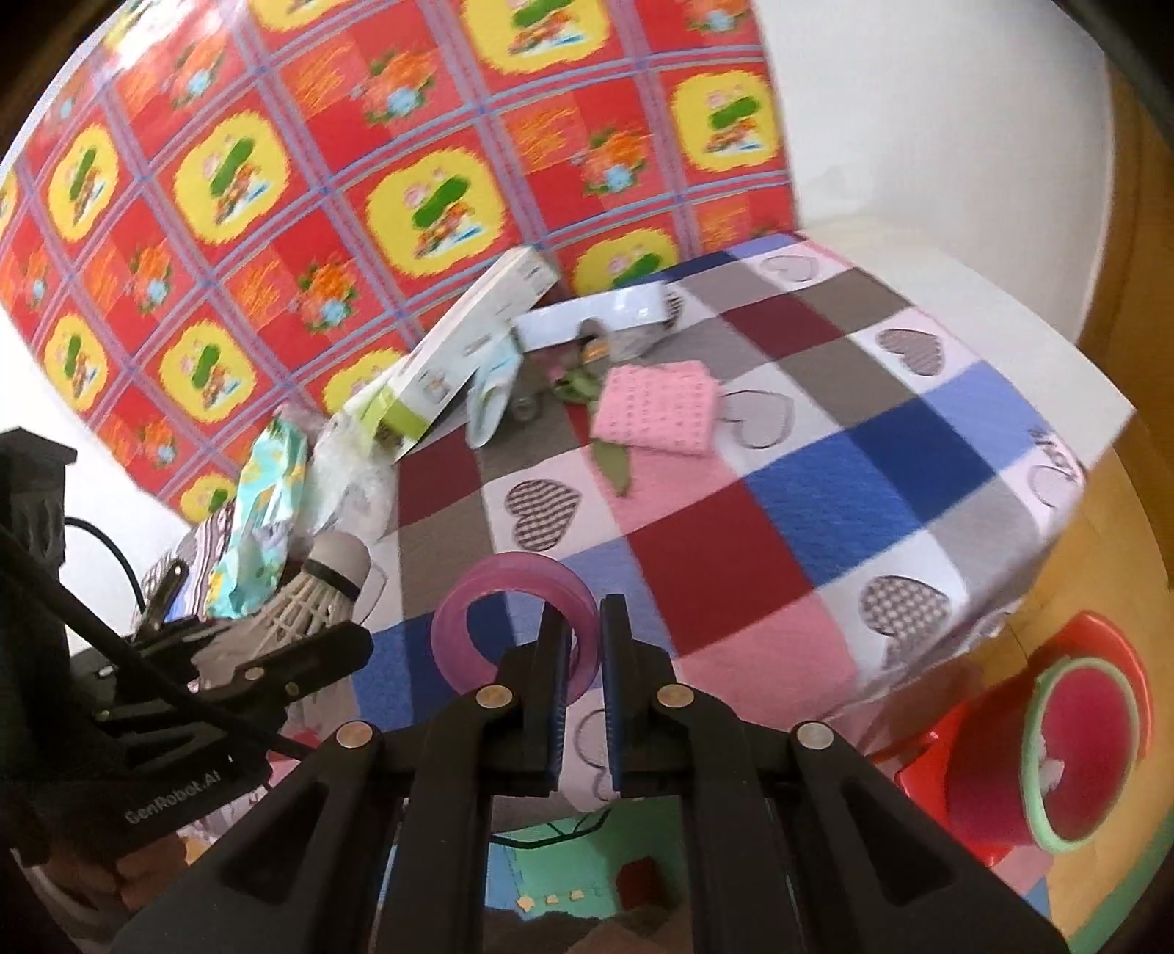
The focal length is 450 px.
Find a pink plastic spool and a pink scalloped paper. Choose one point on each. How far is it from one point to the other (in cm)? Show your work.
Pink plastic spool: at (536, 574), depth ~ 11.2 cm
Pink scalloped paper: at (658, 409), depth ~ 26.7 cm
Difference across the image ~ 9.0 cm
Depth difference = 26.7 - 11.2 = 15.5 cm
Distance = sqrt(difference across the image**2 + depth difference**2) = sqrt(9.0**2 + 15.5**2) = 17.9 cm
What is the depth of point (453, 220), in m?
0.336
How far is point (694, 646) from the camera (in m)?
0.200
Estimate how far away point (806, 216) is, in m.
0.406
